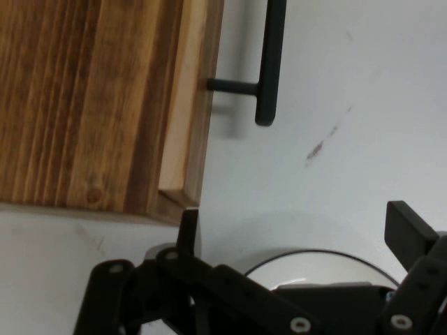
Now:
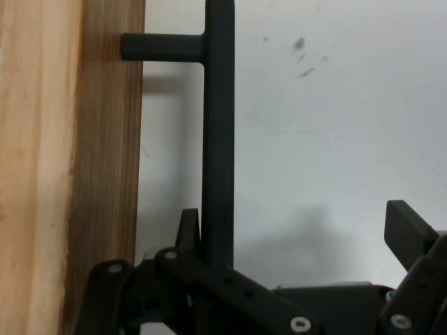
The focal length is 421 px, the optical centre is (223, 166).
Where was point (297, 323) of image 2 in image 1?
on the gripper
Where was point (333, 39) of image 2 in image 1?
out of view
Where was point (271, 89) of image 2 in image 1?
[437, 10]
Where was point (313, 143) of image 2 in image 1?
out of view
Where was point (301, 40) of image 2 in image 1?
out of view
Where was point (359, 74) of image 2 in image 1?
out of view
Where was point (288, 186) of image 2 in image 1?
out of view
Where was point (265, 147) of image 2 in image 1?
[432, 46]
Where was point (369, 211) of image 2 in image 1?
out of view
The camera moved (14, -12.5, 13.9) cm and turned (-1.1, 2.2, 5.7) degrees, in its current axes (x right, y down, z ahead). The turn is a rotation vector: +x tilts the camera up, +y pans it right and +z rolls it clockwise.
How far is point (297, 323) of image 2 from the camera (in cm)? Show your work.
In image 1: it moves with the camera, so can't triangulate
Estimated depth: about 9.3 cm
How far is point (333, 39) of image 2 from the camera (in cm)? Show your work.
In image 1: out of view, so can't triangulate
Estimated depth: about 27.3 cm
